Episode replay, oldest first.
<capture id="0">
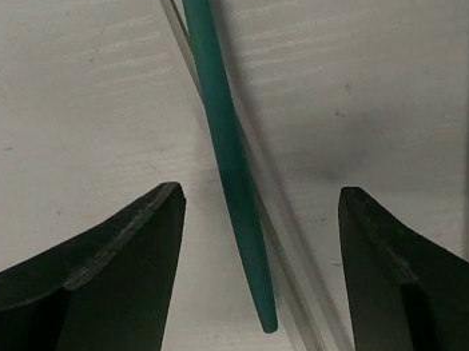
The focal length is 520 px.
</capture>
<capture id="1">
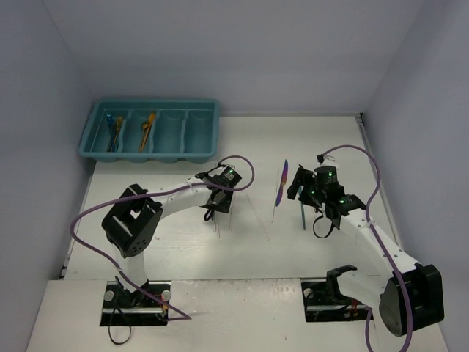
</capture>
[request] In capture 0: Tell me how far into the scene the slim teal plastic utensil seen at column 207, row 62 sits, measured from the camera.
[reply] 141 millimetres.
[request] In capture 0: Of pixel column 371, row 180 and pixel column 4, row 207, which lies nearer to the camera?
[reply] Pixel column 371, row 180.
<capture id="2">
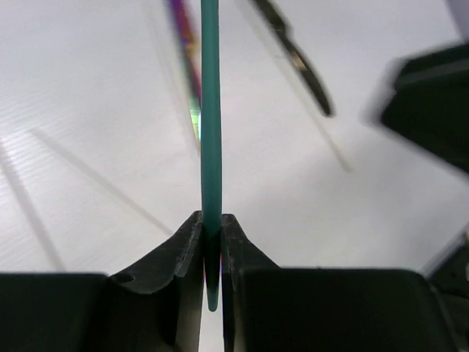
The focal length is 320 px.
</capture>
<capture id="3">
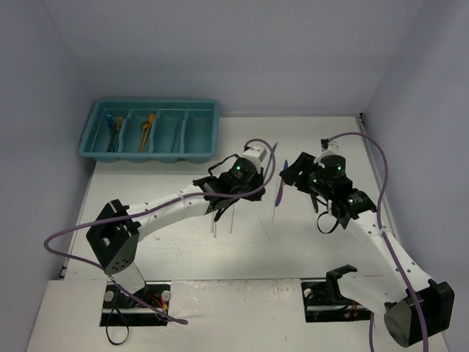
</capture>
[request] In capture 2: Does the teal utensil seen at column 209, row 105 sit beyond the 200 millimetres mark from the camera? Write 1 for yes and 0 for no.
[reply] 0
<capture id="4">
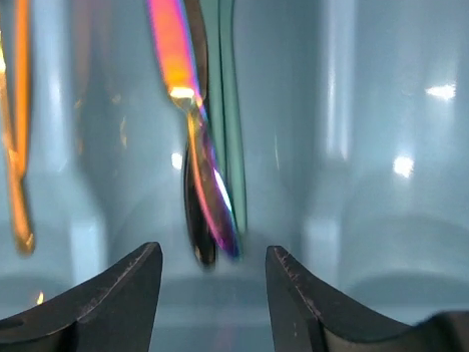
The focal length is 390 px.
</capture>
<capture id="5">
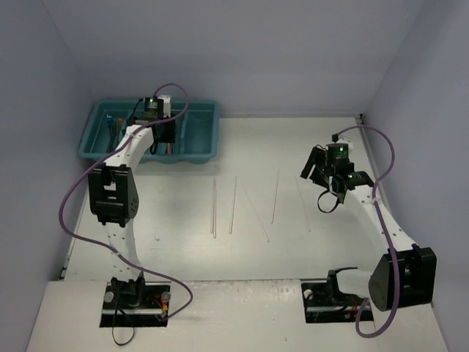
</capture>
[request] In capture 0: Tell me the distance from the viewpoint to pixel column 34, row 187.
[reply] 178 millimetres.
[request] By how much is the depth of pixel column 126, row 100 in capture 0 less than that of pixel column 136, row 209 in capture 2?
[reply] 113 millimetres.
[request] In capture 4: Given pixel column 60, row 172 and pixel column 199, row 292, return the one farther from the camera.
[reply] Pixel column 199, row 292.
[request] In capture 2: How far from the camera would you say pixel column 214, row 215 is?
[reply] 117 millimetres.
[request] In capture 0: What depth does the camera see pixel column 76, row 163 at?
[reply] 170 millimetres.
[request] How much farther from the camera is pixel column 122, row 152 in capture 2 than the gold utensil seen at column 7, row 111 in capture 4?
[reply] 45 millimetres.
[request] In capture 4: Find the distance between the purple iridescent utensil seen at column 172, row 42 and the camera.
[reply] 219 millimetres.
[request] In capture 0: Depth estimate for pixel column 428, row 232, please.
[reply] 157 millimetres.
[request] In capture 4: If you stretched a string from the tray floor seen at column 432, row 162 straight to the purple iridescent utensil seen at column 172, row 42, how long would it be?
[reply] 162 millimetres.
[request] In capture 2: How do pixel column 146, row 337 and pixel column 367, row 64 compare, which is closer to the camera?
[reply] Pixel column 146, row 337.
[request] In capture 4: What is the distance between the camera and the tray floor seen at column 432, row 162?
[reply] 228 millimetres.
